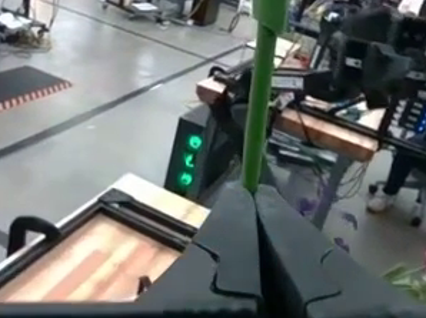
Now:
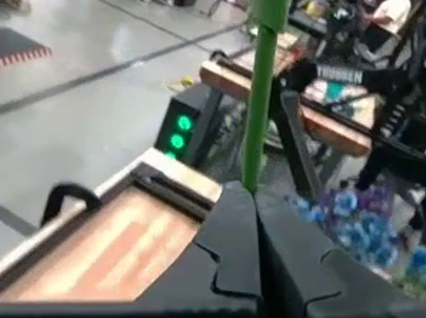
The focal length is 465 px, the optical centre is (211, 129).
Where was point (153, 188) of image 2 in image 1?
[121, 214]
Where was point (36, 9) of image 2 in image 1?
[57, 45]
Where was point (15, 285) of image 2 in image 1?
out of view
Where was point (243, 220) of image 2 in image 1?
on the gripper
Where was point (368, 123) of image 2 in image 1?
[374, 125]
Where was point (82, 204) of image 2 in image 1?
[42, 237]
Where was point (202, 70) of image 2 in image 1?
[198, 88]
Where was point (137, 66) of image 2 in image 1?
[156, 89]
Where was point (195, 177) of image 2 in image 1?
[168, 198]
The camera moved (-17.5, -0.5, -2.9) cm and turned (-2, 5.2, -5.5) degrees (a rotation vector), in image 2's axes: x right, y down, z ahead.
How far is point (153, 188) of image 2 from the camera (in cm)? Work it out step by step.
Match in image 1: (121, 214)
Lens distortion: small
Corrected for the turn = (121, 214) rotated by (2, -5.2, 5.5) degrees = (70, 188)
Shift in x = 70 − 153 = -83 px
Pixels from centre = 70 − 211 = -141 px
Depth = (focal length × move right − pixels from centre × move ahead) / shift = (465 × (-17.5) − (-141) × (-2.9)) / (-83) = (-8137.5 − 408.9) / (-83) = -8546.4 / (-83) = 103.0 cm
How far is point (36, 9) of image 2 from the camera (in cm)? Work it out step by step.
Match in image 1: (57, 45)
Lens distortion: small
Corrected for the turn = (57, 45) rotated by (2, -5.2, 5.5) degrees = (17, 8)
Shift in x = 17 − 36 = -19 px
Pixels from centre = 17 − 211 = -194 px
Depth = (focal length × move right − pixels from centre × move ahead) / shift = (465 × (-17.5) − (-194) × (-2.9)) / (-19) = (-8137.5 − 562.6) / (-19) = -8700.1 / (-19) = 457.9 cm
